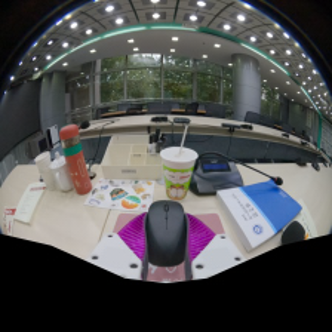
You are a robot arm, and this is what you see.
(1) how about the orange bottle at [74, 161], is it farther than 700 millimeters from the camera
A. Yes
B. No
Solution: B
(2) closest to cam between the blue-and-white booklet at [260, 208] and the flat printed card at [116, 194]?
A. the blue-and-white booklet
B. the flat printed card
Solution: A
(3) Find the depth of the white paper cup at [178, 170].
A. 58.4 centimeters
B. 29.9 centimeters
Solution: B
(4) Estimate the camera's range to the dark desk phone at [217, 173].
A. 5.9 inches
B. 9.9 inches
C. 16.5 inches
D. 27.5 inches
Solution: C
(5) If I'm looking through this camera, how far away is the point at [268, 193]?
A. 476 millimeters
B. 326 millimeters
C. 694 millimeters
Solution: B
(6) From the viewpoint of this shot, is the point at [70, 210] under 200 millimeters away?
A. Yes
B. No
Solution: B
